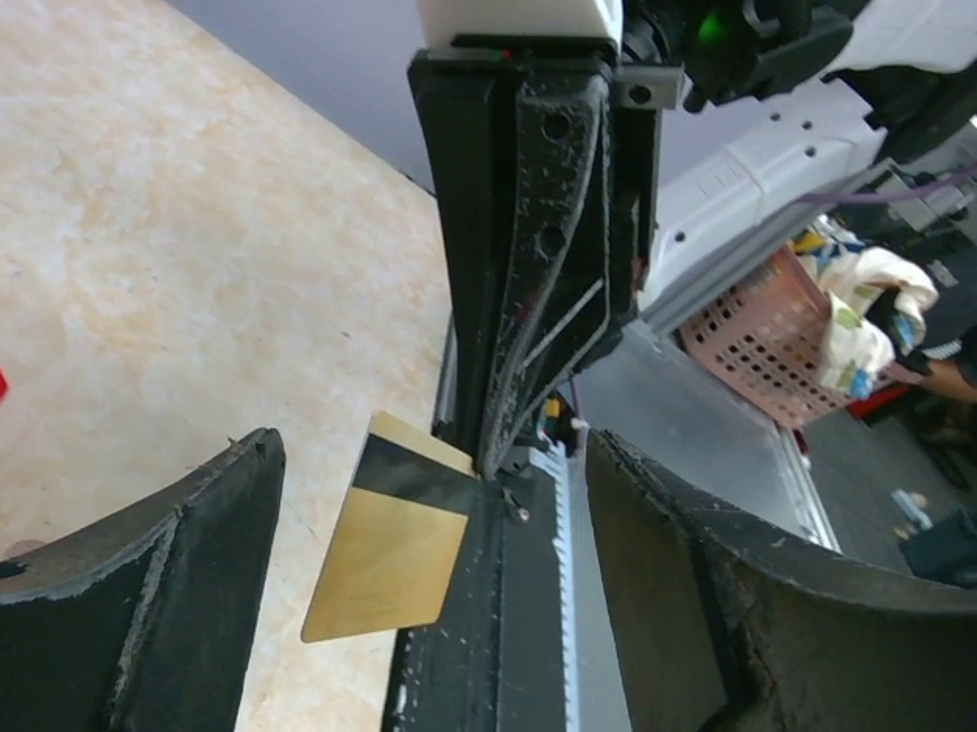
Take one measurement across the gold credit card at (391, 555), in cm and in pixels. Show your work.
Actual size ~ 5.1 cm
Opposite edges: (366, 633), (431, 436)
Apparent size = sqrt((431 - 366)**2 + (633 - 436)**2) = 207 px
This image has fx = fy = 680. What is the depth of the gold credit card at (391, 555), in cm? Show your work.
Depth = focal length * actual size / apparent size = 680 * 5.1 / 207 = 16.8 cm
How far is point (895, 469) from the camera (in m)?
4.416
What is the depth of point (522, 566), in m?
0.463
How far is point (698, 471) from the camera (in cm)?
72.4
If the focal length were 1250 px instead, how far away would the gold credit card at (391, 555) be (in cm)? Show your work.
Depth = focal length * actual size / apparent size = 1250 * 5.1 / 207 = 30.8 cm
